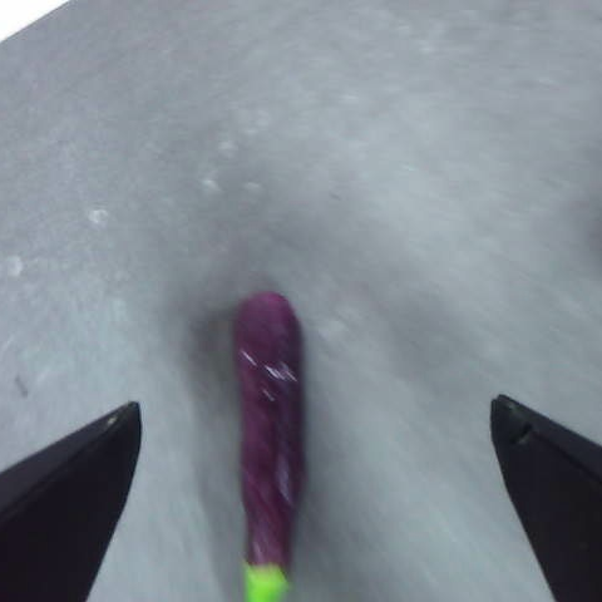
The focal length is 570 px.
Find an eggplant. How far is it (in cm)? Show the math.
Position in the image: (265, 329)
Opposite edges: (241, 447), (301, 446)
Apparent size = sqrt((301 - 241)^2 + (447 - 446)^2) = 60 px
True size: about 3.3 cm
Distance from the camera = focal length * true size / apparent size = 570 * 3.3 / 60 = 31.4 cm
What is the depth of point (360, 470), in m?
0.321
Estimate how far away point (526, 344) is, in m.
0.331
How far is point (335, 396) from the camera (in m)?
0.337
